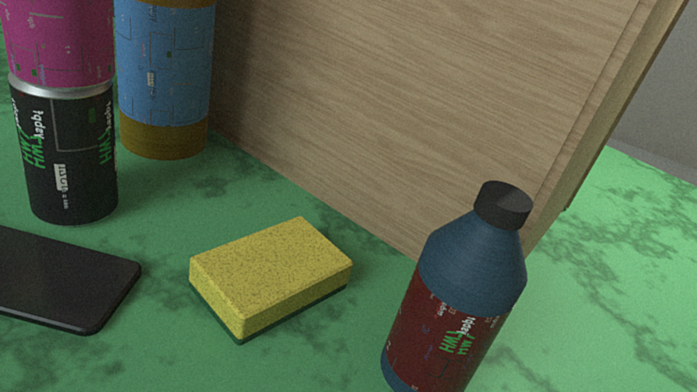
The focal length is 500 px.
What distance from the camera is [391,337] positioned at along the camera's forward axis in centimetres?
34.6

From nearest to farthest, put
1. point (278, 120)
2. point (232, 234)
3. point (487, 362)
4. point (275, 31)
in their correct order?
point (487, 362) < point (232, 234) < point (275, 31) < point (278, 120)

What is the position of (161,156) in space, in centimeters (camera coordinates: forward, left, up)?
(50.7, 19.0, 4.0)

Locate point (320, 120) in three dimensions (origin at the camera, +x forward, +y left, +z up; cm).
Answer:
(47.7, 2.7, 7.2)

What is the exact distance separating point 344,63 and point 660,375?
1.232 ft

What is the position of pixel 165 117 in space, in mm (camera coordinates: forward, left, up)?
(484, 177, 76)

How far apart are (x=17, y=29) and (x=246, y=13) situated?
218 mm

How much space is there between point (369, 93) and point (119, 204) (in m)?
0.242

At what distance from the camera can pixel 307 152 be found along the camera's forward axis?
502mm

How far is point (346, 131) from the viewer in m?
0.462

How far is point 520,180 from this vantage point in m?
0.378

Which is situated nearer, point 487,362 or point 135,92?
point 487,362

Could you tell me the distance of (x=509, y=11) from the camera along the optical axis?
13.39 inches

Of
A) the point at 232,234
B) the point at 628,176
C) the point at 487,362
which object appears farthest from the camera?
the point at 628,176

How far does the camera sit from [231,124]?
0.558m

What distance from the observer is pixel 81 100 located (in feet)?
1.143

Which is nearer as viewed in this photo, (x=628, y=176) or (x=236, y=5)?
(x=236, y=5)

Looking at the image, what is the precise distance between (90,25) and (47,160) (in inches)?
4.26

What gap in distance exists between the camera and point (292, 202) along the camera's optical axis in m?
0.500

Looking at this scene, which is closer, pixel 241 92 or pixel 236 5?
pixel 236 5

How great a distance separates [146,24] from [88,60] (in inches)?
4.46

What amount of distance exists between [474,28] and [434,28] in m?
0.032

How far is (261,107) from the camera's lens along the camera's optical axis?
519 millimetres
